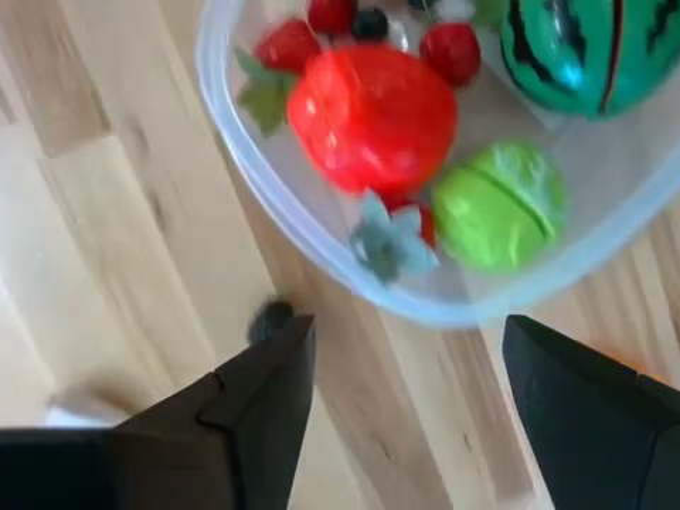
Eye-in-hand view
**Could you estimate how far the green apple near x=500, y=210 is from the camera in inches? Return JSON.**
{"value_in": 6.6}

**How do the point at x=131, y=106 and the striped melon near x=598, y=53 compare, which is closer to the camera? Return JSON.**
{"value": "striped melon near x=598, y=53"}

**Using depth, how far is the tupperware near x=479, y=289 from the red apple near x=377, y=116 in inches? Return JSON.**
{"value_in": 4.1}

